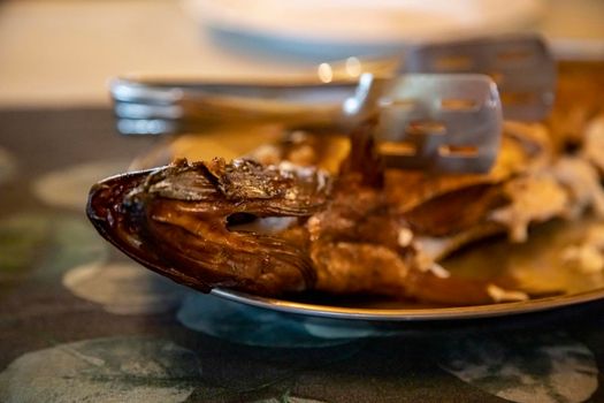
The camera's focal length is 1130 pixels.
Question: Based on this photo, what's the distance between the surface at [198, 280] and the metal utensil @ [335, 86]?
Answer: 0.193 m

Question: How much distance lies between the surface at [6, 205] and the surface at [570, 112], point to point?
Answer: 0.273 m

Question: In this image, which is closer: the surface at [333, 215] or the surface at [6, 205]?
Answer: the surface at [333, 215]

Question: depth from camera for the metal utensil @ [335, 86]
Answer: 0.569 m

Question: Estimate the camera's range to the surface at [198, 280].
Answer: 0.405 m

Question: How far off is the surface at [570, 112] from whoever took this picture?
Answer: 0.550 m

